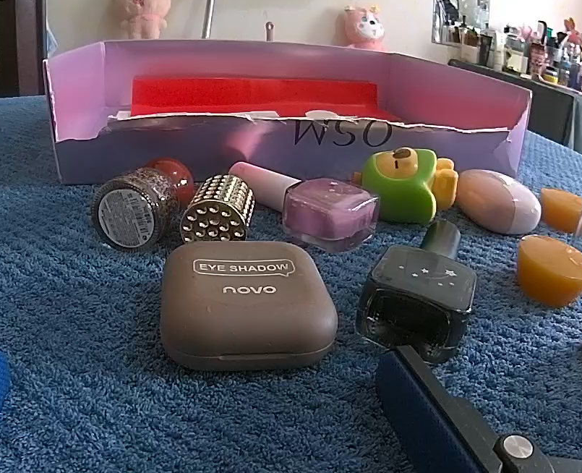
(1) Determine the additional camera distance of the orange half-sphere @ (554, 267) over the black nail polish bottle @ (418, 304). Answer in centimetres. Answer in JSON.
Solution: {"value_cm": 3.5}
(2) Tell me the distance from the viewpoint to the glitter jar @ (133, 210). Answer in centimetres. Answer in JSON.
Solution: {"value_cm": 16.1}
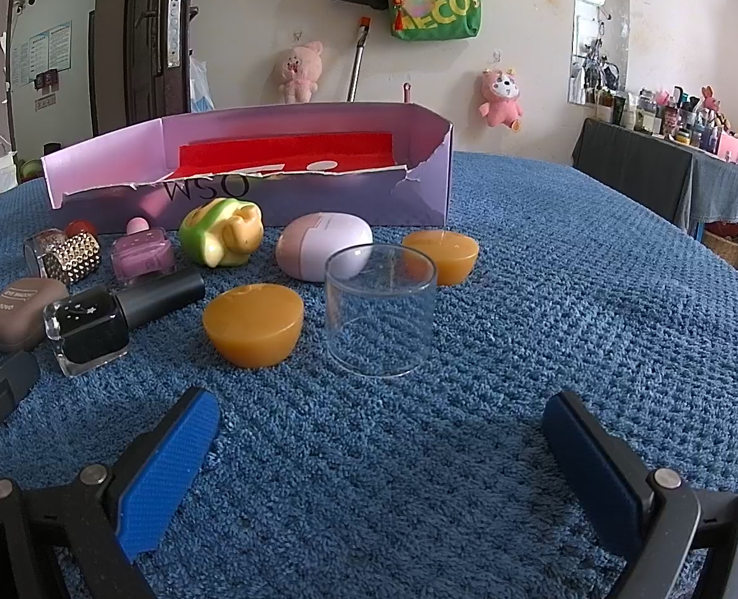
(3) Determine the additional camera distance of the red floor @ (296, 153) over the green toy @ (222, 239). Answer in centimetres. Answer in JSON.
Solution: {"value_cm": 23.1}
(4) Tell me the distance from the viewpoint to the orange half-dome @ (253, 325). Answer in centimetres. Answer in JSON.
Solution: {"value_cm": 12.9}
